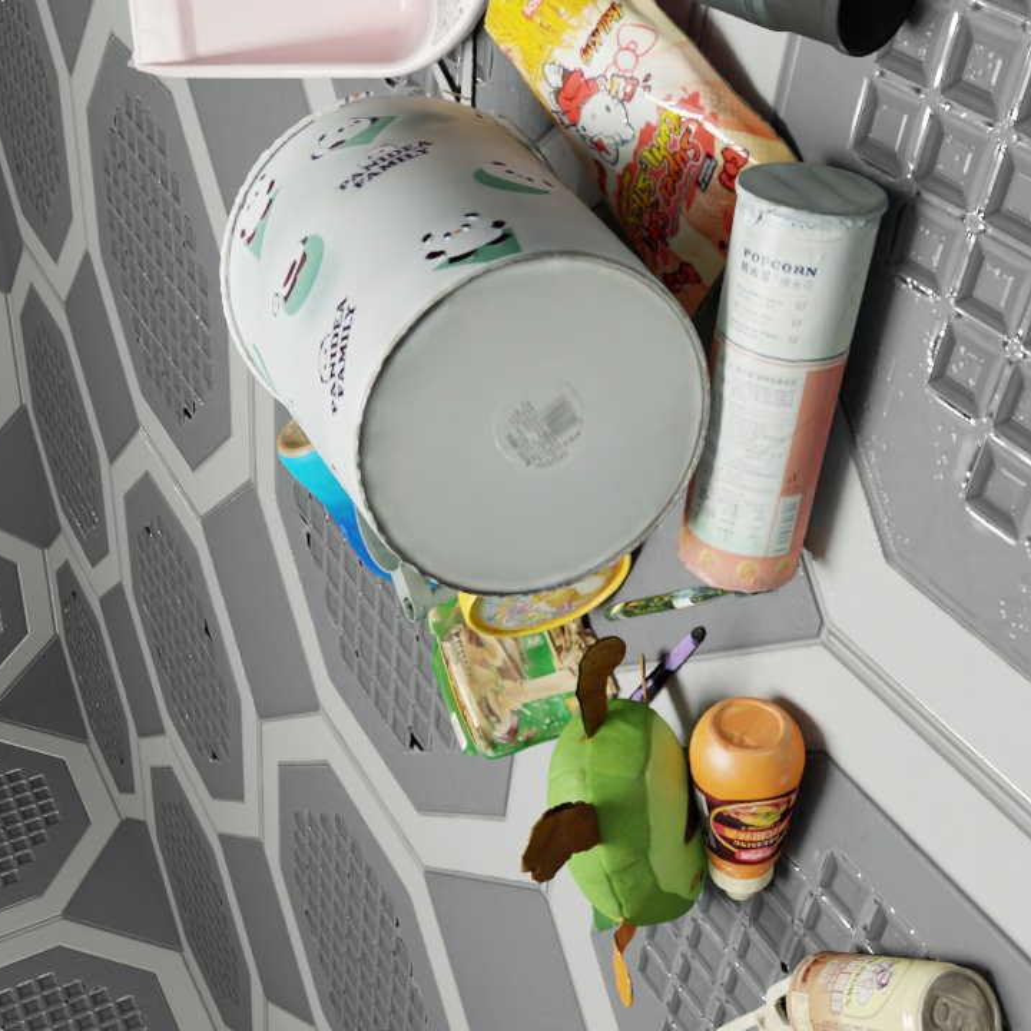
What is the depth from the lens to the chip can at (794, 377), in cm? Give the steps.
Opposite edges: (819, 163), (716, 588)
Actual size across the line of sight ≈ 22.3 cm
Size in pixels = sqrt((819 - 716)^2 + (588 - 163)^2) = 437 px
Focal length ≈ 1310 px
Distance = focal length * actual size / size in pixels = 1310 * 22.3 / 437 = 66.8 cm
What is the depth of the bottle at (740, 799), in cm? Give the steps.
Opposite edges: (725, 698), (760, 892)
Actual size across the line of sight ≈ 12.0 cm
Size in pixels = sqrt((760 - 725)^2 + (892 - 698)^2) = 197 px
Distance = focal length * actual size / size in pixels = 1310 * 12.0 / 197 = 79.8 cm
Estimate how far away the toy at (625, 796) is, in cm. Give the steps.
Opposite edges: (620, 640), (623, 1005)
Actual size across the line of sight ≈ 22.7 cm
Size in pixels = sqrt((623 - 620)^2 + (1005 - 640)^2) = 365 px
Distance = focal length * actual size / size in pixels = 1310 * 22.7 / 365 = 81.5 cm
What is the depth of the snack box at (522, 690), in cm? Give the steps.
Opposite edges: (433, 637), (596, 637)
Actual size across the line of sight ≈ 12.1 cm
Size in pixels = 596 - 433 = 163 px
Distance = focal length * actual size / size in pixels = 1310 * 12.1 / 163 = 97.2 cm
